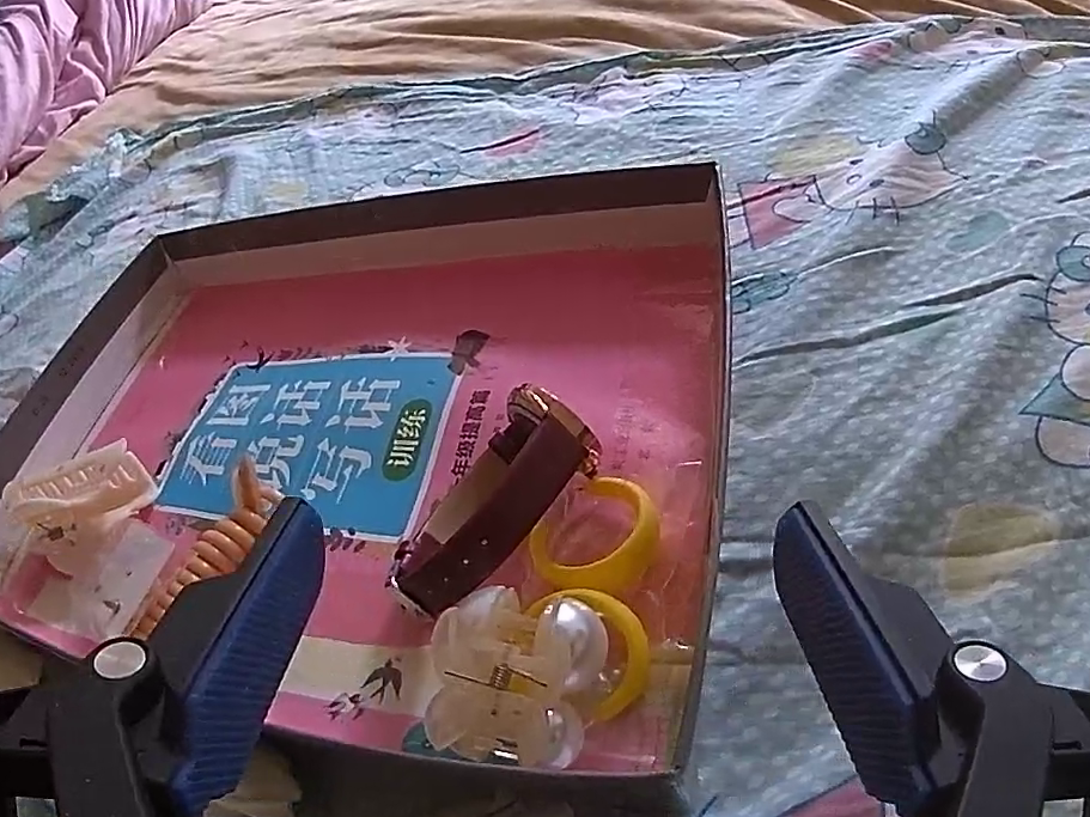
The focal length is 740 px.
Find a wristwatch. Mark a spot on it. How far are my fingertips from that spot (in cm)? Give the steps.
Where the fingertips would meet: pixel (555, 527), depth: about 12.9 cm
Wristwatch: pixel (531, 458), depth: about 19.1 cm
Forward = object depth - fingertip depth = 19.1 - 12.9 = 6.2 cm
Right of the fingertips: about -0.6 cm
Down from the fingertips: about -0.1 cm
Distance = sqrt(forward^2 + right^2 + down^2) = sqrt(6.2^2 + (-0.6)^2 + (-0.1)^2) = 6.2 cm
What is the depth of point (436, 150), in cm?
44.7
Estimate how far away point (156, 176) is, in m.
0.56
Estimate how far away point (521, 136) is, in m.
0.42
